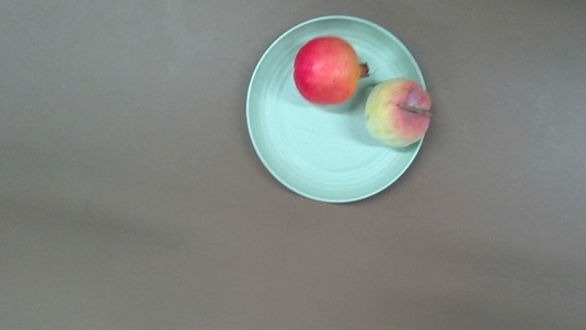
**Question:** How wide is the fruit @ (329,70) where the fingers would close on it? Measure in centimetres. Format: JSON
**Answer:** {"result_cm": 7.3}

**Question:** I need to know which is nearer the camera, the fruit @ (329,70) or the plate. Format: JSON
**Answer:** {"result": "fruit"}

